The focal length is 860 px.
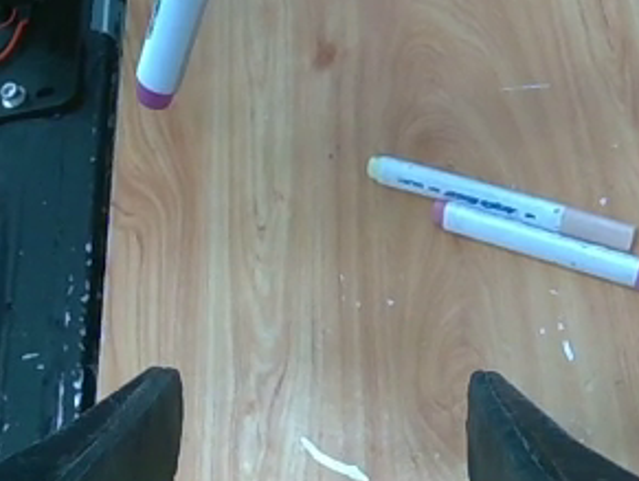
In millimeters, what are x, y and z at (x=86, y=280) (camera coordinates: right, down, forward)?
(-113, 20, 422)

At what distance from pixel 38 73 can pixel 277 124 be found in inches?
5.76

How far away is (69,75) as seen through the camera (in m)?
0.476

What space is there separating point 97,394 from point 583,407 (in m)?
0.214

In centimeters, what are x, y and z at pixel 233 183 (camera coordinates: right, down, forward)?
(-4.2, -2.8, 42.5)

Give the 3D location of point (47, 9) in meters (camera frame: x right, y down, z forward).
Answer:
(-0.155, -0.131, 0.500)

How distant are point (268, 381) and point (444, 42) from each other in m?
0.189

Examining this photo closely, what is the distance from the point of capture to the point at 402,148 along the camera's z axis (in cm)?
40.8

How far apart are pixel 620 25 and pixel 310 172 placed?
16.4 cm

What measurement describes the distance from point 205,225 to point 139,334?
6.1 centimetres

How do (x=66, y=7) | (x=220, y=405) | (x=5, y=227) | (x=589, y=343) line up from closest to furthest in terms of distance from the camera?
(x=589, y=343) < (x=220, y=405) < (x=5, y=227) < (x=66, y=7)

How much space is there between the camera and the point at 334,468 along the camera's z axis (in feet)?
1.144

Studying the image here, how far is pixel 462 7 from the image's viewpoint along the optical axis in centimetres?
43.6

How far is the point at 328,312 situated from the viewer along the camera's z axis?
1.249ft

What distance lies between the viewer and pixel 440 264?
376 mm

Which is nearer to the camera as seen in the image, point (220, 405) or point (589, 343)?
point (589, 343)

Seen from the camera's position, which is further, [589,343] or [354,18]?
[354,18]

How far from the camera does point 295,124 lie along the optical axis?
0.431 meters

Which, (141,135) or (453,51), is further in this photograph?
(141,135)

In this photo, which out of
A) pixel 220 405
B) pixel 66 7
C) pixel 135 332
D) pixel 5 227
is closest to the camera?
pixel 220 405

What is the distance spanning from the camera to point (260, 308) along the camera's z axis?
0.390 meters

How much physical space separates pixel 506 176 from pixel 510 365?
0.090 m

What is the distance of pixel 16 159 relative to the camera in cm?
46.5
